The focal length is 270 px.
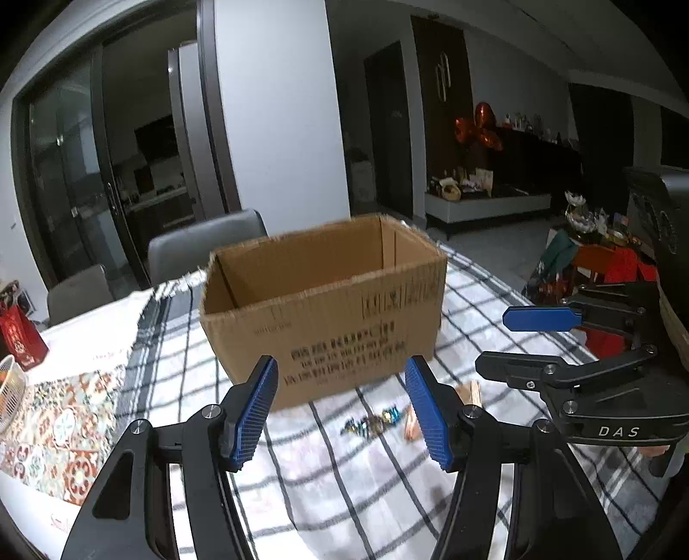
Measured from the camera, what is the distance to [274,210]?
135.9 centimetres

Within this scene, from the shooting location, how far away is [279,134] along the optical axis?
1152 mm

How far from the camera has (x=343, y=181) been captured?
139.8 centimetres

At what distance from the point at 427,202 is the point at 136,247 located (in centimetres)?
250.1

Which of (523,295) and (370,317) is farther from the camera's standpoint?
(523,295)

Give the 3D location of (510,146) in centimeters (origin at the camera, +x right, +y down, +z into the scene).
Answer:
(191.4, -165.6, 221.3)

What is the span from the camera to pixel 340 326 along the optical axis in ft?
0.776

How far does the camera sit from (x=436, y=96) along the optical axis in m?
1.886

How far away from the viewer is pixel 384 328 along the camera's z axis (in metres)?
0.256

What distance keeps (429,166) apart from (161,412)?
2701 mm

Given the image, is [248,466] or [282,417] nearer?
[248,466]

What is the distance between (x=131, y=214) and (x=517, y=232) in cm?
463.1

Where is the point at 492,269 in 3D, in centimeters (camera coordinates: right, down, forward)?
(117.3, -17.7, 181.4)

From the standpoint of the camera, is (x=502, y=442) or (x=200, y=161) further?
(x=200, y=161)

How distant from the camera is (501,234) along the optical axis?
2352mm

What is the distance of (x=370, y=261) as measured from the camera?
0.384 m

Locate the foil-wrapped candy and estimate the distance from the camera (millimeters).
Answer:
[372,422], 245 millimeters

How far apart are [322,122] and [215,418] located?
145.5cm
